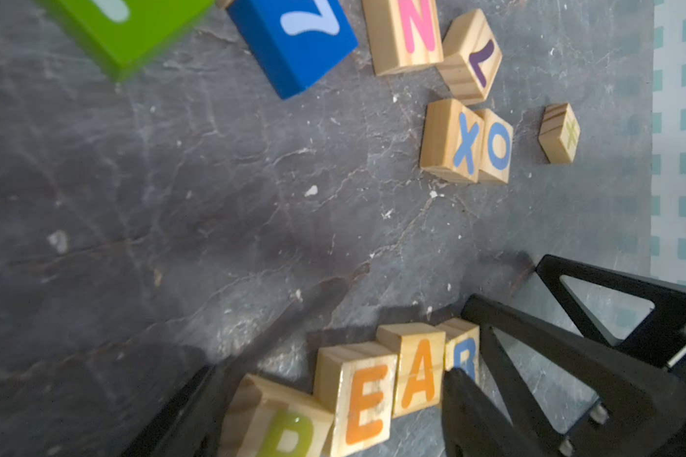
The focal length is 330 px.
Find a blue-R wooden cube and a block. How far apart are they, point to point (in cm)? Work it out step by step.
Blue-R wooden cube: at (287, 15), depth ≈ 9.4 cm
Block: at (401, 17), depth ≈ 12.4 cm
Difference across the image ≈ 4.2 cm
Depth difference = 12.4 - 9.4 = 3.0 cm
Straight-line distance = √(difference across the image² + depth difference²) = √(4.2² + 3.0²) = 5.2 cm
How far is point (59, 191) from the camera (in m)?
0.08
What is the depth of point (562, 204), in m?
0.27
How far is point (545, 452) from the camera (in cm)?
14.4
